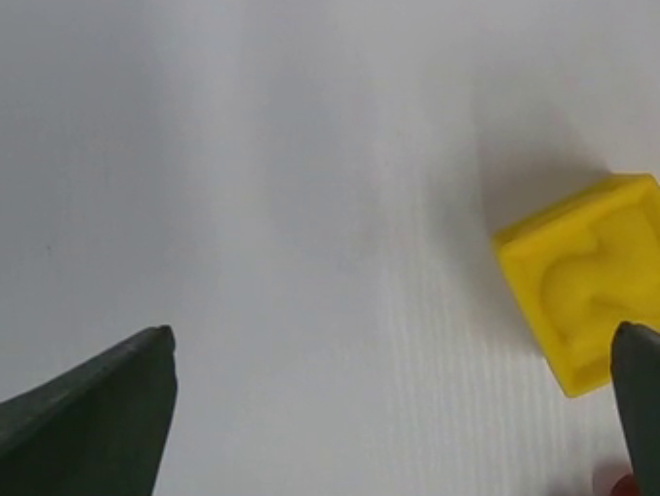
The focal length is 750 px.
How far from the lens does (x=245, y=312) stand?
0.982ft

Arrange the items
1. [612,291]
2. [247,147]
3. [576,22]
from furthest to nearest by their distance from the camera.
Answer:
[247,147]
[576,22]
[612,291]

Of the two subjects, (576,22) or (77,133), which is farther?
(77,133)

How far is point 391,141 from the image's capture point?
28.3cm

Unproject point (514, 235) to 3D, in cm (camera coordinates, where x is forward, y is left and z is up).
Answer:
(24.4, -6.1, 0.4)

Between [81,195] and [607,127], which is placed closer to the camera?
[607,127]

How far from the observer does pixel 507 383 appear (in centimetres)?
28.6

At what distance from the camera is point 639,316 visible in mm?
226

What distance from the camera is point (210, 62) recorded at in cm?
29.1

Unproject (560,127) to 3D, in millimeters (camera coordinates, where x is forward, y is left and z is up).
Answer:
(273, -86, 45)

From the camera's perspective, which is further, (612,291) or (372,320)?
(372,320)

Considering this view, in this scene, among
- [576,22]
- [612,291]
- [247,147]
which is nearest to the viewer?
[612,291]

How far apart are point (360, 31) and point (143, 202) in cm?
10.7

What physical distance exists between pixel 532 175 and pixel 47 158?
0.188 metres

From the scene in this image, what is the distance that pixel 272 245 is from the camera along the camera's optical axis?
295 mm

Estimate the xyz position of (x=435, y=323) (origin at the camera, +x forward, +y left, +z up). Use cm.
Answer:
(28.8, -4.1, -2.9)

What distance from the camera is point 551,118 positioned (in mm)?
273

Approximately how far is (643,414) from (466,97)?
6.85 inches

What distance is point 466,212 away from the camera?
0.282 meters

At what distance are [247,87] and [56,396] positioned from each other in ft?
0.650

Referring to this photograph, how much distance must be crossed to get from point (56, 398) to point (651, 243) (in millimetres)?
180

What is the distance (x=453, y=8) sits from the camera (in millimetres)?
275

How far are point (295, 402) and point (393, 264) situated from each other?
68 millimetres
